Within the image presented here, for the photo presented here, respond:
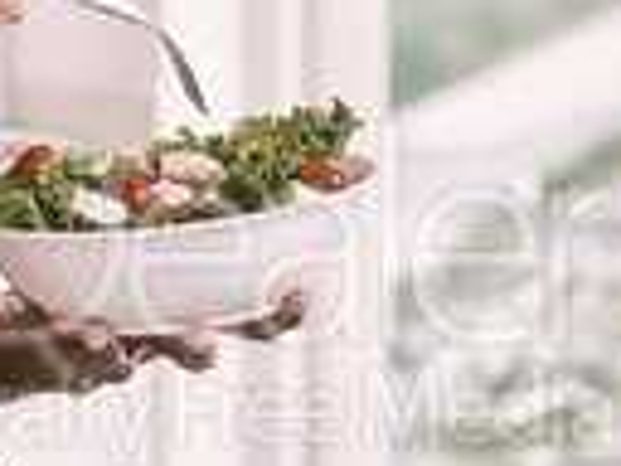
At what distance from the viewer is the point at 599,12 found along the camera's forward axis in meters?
3.18

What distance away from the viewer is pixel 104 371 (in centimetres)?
153

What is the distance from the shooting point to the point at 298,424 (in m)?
3.18

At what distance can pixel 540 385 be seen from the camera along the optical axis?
3.63 m

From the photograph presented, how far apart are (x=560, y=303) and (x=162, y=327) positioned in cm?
217

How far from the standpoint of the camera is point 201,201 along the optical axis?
144 centimetres

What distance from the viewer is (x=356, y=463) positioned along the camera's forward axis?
3.18 metres

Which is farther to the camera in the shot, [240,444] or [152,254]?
[240,444]

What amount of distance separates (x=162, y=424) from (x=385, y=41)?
43cm

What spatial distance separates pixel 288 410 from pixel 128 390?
0.24 m

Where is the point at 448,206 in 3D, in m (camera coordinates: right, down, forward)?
(0.14, -0.03, 3.17)

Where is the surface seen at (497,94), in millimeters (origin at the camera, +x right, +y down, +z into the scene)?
(185, -137, 3159)

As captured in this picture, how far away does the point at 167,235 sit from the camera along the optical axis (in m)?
1.40

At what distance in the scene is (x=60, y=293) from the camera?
142 cm

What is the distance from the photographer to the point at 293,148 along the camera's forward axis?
150 centimetres

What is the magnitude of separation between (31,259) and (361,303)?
5.52 feet

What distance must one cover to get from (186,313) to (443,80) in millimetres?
1734

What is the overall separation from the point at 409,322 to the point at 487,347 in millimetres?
110

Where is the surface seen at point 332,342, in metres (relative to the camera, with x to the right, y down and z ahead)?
(0.02, 0.11, 3.13)
